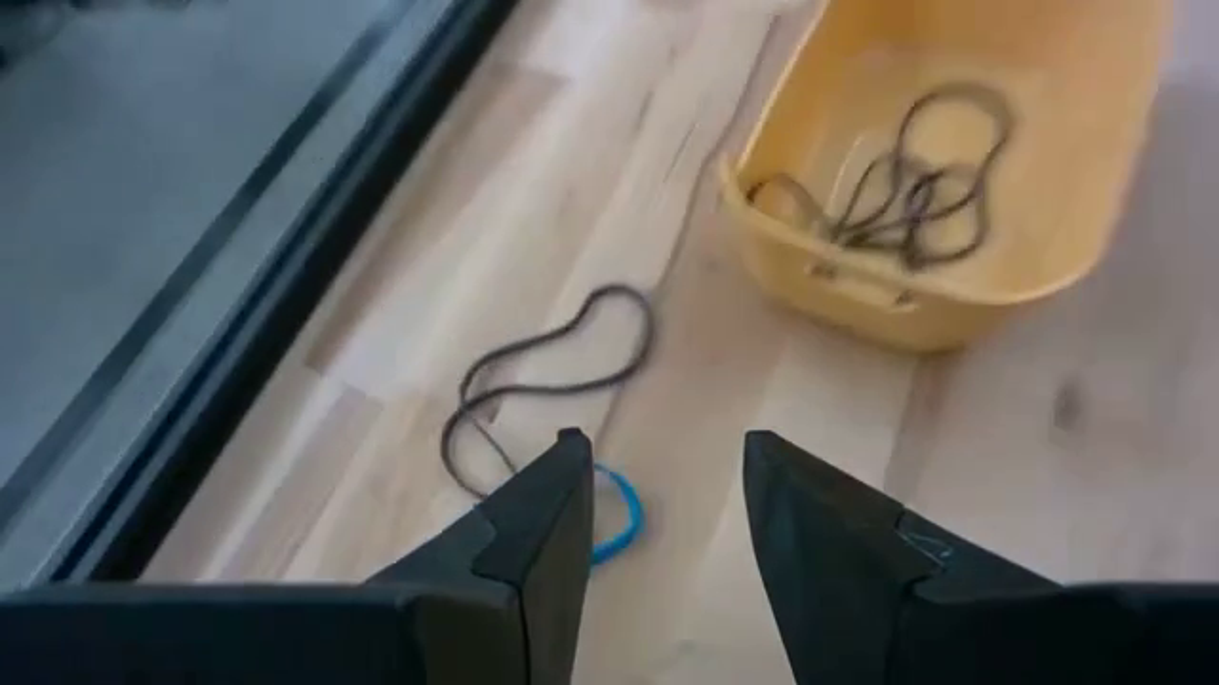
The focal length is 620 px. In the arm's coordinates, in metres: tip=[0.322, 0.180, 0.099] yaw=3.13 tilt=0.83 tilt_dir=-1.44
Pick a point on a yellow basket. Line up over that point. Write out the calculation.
Yellow basket: pixel (1063, 54)
Where the gripper would land: (697, 547)
Offset right in the image ≈ 0.147 m
Offset up in the image ≈ 0.168 m
Image right, in the arm's axes = (cos(yaw), sin(yaw)) = (cos(3.13), sin(3.13)) = (-1.000, 0.012)
Image up, in the arm's axes = (-sin(yaw), cos(yaw)) = (-0.012, -1.000)
Move = offset right × image right + offset up × image up = 0.147 × (-1.000, 0.012) + 0.168 × (-0.012, -1.000) = (-0.149, -0.166) m
New position = tip + move = (0.322, 0.180) + (-0.149, -0.166) = (0.173, 0.014) m
Length of the move = √((-0.149)² + (-0.166)²) = 0.223 m
Lined up already (within 0.02 m)? 0.223 ≥ 0.02, so no
